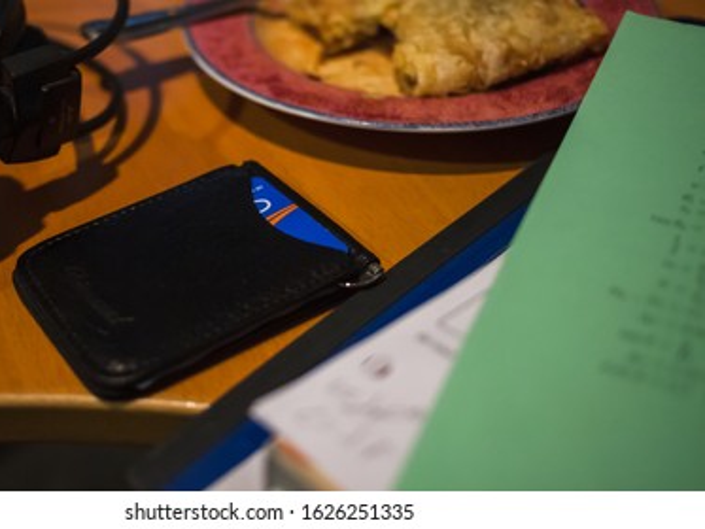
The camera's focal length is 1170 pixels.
(1) Give the depth of the blue transit card relative to the camera.
Solution: 37.8 centimetres
(2) Next, the distance between the blue transit card @ column 292, row 216 and the black leather wallet @ column 188, row 276.
Solution: 4.6 centimetres
(3) Say the depth of the black leather wallet @ column 188, row 276.
Solution: 35.1 centimetres
